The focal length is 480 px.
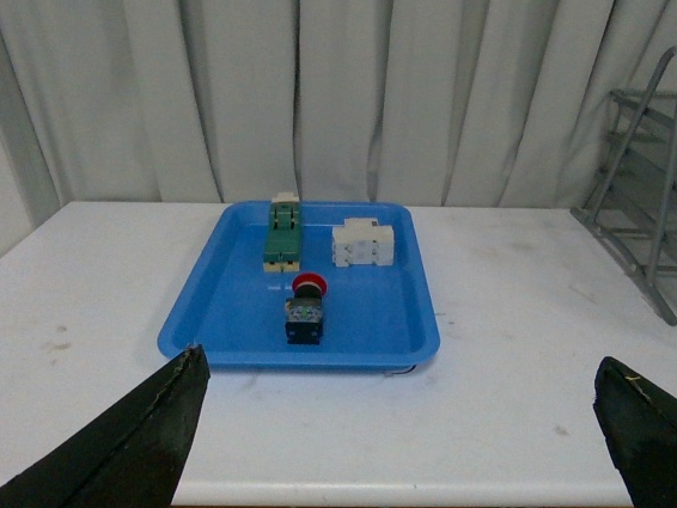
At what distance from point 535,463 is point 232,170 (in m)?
0.535

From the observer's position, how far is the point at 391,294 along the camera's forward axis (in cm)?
56.2

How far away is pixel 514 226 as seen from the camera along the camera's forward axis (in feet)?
2.335

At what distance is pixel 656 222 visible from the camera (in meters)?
0.559

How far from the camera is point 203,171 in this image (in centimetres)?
70.1

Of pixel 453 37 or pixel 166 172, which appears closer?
pixel 453 37

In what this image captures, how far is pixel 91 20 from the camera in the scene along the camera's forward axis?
600 mm

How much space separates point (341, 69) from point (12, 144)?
1.518 ft

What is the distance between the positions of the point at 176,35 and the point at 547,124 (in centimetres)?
50.3

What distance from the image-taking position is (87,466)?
67 mm

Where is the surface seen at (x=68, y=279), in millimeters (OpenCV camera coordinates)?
(-325, 30, 579)

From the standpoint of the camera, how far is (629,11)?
0.569 m

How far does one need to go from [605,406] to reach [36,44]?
2.455 feet

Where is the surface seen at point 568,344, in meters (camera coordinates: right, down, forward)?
(0.236, 0.093, 0.483)

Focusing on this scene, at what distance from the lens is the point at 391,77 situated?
2.017ft

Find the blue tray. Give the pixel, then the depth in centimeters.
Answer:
[225,318], 51.5 centimeters

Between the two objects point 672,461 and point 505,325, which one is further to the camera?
point 505,325

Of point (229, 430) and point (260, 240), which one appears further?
point (260, 240)
